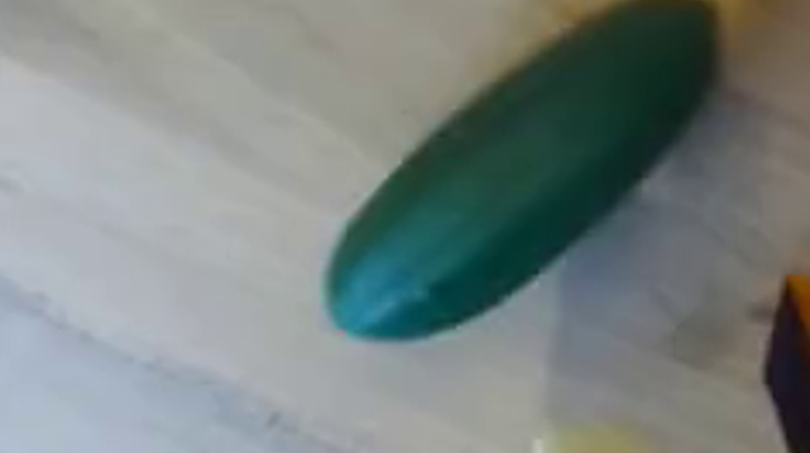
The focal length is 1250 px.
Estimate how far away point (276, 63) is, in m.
0.27
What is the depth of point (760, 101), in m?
0.25
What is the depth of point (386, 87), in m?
0.27
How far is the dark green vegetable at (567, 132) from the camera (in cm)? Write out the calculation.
Actual span ≈ 9.3 cm
Endpoints: (341, 329), (712, 7)
Apparent span = √((712 - 341)² + (329 - 7)²) = 491 px
Distance = focal length × actual span / apparent span = 1250 × 9.3 / 491 = 23.7 cm
